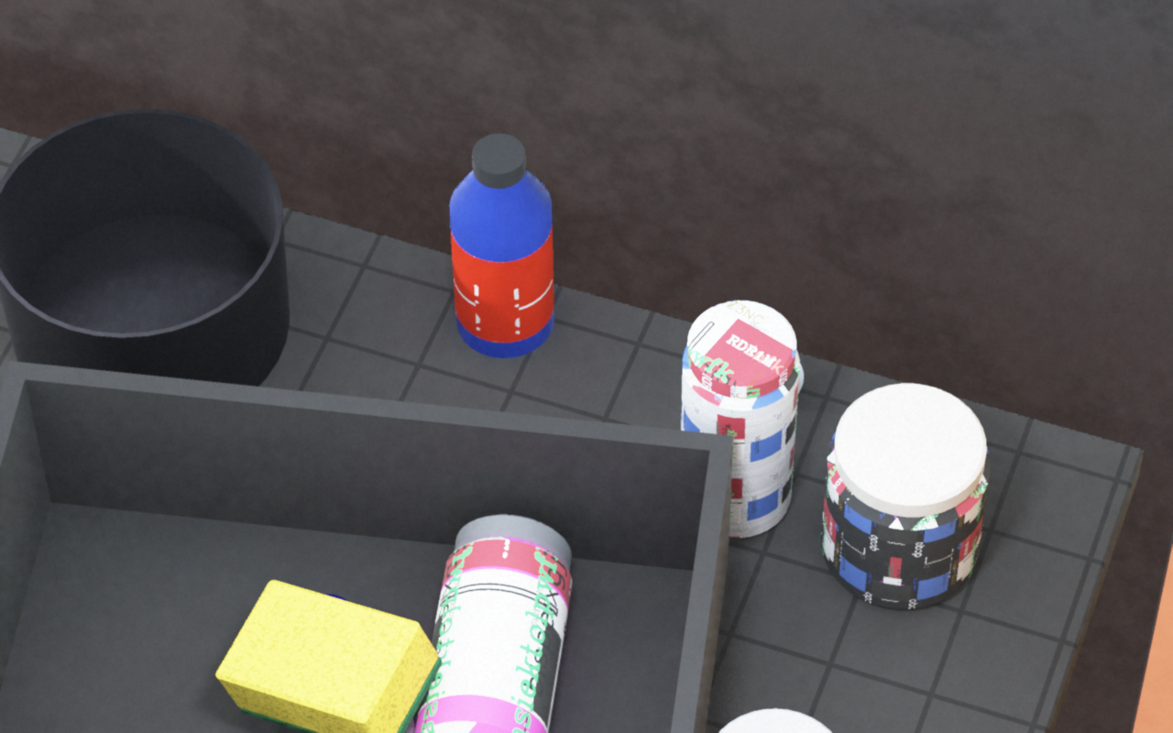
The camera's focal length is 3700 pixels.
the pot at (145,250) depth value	2.23 m
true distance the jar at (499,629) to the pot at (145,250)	0.39 m
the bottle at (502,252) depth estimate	2.10 m
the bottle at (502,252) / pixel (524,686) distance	0.27 m
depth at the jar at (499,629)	1.98 m
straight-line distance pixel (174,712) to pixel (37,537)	0.14 m
